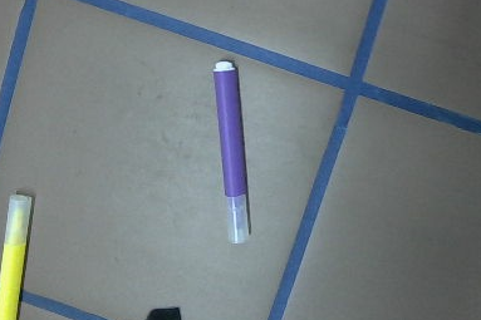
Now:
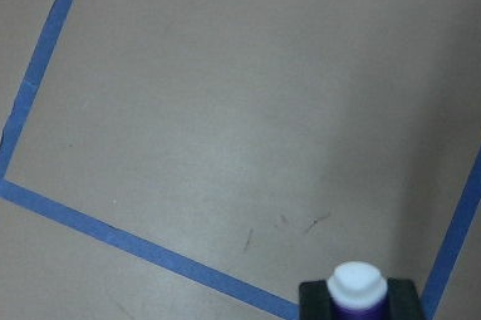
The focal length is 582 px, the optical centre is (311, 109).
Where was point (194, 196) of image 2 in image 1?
out of view
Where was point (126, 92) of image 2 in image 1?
out of view
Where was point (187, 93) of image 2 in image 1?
out of view
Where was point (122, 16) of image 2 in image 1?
out of view
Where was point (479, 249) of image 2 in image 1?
out of view
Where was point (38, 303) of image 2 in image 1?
[81, 66]
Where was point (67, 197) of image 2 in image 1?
out of view
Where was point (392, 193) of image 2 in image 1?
out of view
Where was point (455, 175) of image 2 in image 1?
out of view
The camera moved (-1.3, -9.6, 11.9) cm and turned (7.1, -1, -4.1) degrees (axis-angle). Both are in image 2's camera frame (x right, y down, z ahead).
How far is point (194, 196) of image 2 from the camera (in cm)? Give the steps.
Match in image 1: out of view, so can't triangulate
Estimated depth ≈ 31.3 cm
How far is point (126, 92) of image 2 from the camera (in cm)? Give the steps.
Match in image 1: out of view, so can't triangulate
Estimated depth ≈ 31.4 cm
